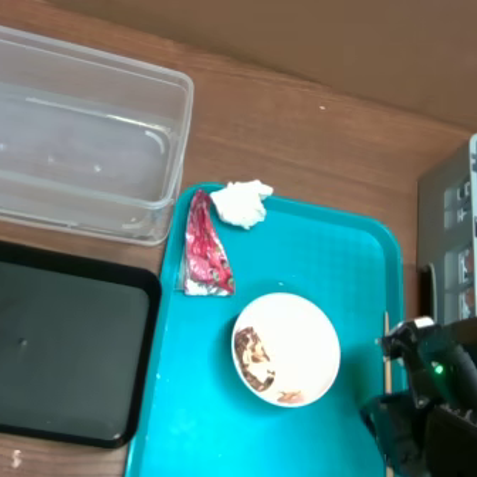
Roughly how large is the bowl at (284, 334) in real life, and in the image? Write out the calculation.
Physical size ≈ 12.2 cm
Opposite edges: (286, 293), (286, 406)
Size in pixels = 406 - 293 = 113 px
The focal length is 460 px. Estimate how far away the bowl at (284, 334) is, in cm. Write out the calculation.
Distance from the camera = focal length × physical size / size in pixels = 460 × 12.2 / 113 = 49.7 cm
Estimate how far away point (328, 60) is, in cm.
67.5
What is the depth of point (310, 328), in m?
0.524
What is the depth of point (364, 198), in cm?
65.1
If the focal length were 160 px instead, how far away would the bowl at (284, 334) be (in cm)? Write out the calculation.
Distance from the camera = focal length × physical size / size in pixels = 160 × 12.2 / 113 = 17.3 cm
